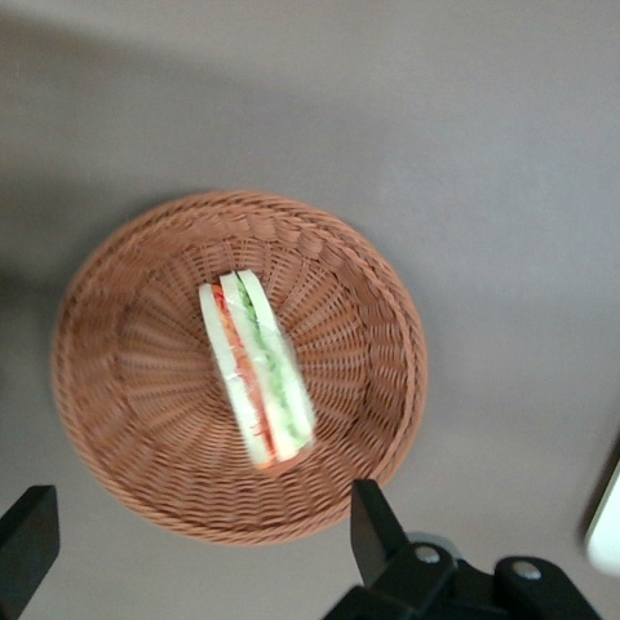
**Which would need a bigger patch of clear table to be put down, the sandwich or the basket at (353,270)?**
the basket

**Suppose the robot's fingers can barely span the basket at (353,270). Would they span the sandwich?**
yes

